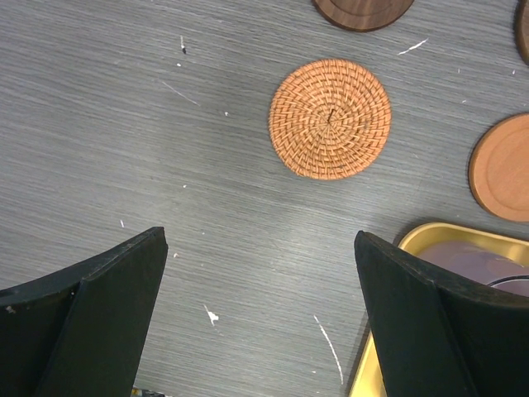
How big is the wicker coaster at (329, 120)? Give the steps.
Actual size ≈ 9.8 cm
Edges: (269, 119), (390, 119)
Apparent size = 390 - 269 = 121 px
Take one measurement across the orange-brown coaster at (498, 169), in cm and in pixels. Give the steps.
Actual size ≈ 7.6 cm
Edges: (498, 124), (498, 216)
Apparent size = 216 - 124 = 92 px
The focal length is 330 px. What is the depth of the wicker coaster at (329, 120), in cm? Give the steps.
Distance = focal length × actual size / apparent size = 330 × 9.8 / 121 = 26.7 cm
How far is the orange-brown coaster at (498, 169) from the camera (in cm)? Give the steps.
Distance = focal length × actual size / apparent size = 330 × 7.6 / 92 = 27.3 cm
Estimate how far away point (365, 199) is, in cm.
28.1
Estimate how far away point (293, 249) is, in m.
0.29
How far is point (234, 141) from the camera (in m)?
0.28
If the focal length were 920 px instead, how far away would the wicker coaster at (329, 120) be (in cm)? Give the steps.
Distance = focal length × actual size / apparent size = 920 × 9.8 / 121 = 74.5 cm
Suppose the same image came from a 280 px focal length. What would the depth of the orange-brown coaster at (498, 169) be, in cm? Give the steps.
Distance = focal length × actual size / apparent size = 280 × 7.6 / 92 = 23.1 cm
